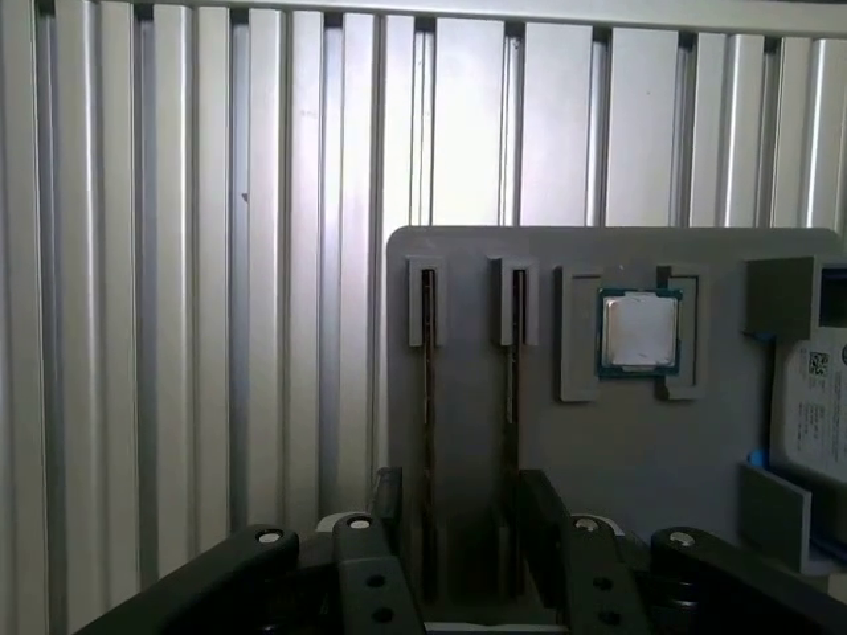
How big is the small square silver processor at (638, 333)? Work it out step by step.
Physical span ≈ 3.4 cm
Edges: (638, 372), (640, 291)
Span in pixels = √((640 - 638)² + (372 - 291)²) = 81 px
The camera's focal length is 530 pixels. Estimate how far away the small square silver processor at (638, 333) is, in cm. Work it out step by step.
Distance from the camera = focal length · physical span / span in pixels = 530 · 3.4 / 81 = 22.2 cm
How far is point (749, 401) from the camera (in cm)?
23.5
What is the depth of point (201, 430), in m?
0.231
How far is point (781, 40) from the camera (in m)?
0.234
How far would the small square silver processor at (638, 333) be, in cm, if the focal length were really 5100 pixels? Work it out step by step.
Distance from the camera = focal length · physical span / span in pixels = 5100 · 3.4 / 81 = 214.1 cm
